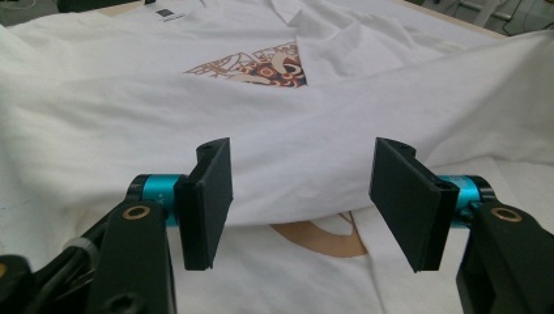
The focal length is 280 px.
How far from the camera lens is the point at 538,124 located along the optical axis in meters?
0.23

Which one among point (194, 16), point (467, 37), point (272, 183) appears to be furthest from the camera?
point (467, 37)

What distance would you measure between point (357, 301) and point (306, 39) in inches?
11.48

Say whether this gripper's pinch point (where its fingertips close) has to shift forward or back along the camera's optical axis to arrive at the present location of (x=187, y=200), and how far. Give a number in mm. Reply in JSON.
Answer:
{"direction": "back", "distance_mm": 37}

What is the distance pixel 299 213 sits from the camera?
175 millimetres

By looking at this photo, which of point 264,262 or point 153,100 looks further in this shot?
point 153,100

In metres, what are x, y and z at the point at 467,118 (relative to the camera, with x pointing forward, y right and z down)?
(0.223, 0.150, -0.031)

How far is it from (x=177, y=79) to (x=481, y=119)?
0.26 meters

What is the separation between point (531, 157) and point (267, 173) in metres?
0.23

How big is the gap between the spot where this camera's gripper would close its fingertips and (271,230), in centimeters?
6.6

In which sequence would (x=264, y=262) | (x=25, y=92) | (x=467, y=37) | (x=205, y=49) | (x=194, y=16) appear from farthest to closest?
(x=467, y=37) > (x=194, y=16) > (x=205, y=49) > (x=25, y=92) > (x=264, y=262)

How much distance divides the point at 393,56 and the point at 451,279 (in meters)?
0.27

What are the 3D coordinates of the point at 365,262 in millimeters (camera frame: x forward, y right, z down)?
(160, 50, 60)

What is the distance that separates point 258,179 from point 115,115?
0.409ft

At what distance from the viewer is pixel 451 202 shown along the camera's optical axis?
0.07 metres

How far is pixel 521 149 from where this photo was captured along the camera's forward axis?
0.24 metres

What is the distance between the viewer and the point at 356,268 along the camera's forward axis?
0.516 feet

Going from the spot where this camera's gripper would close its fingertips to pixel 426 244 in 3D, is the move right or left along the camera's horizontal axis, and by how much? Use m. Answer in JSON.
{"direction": "right", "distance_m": 0.032}

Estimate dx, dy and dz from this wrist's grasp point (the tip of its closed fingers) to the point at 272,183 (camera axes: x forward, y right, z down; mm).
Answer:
(71, -13, 10)

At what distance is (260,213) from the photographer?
171mm

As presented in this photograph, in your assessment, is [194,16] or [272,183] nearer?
[272,183]

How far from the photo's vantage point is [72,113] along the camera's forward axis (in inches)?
8.42

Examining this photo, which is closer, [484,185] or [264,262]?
[484,185]

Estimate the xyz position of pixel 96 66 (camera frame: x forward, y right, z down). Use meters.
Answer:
(0.259, -0.167, -0.084)

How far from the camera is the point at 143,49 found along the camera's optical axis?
0.946 ft

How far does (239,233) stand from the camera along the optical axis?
6.44 inches

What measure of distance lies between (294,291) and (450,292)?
0.09 metres
